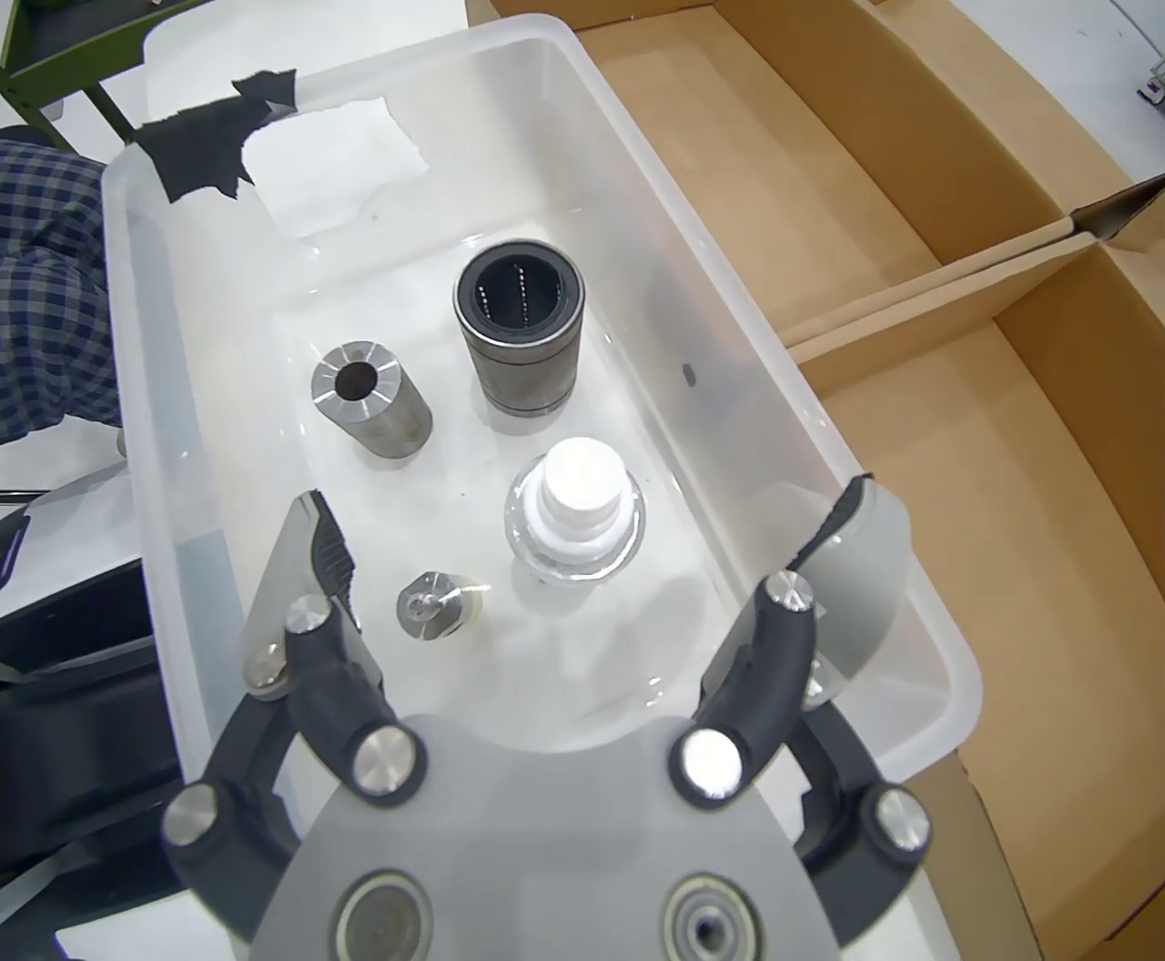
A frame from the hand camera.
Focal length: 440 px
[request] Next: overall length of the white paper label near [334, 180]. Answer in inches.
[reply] 2.8in.
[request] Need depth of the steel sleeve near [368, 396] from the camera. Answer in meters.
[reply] 0.179m.
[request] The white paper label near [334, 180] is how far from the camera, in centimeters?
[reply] 19.9cm.
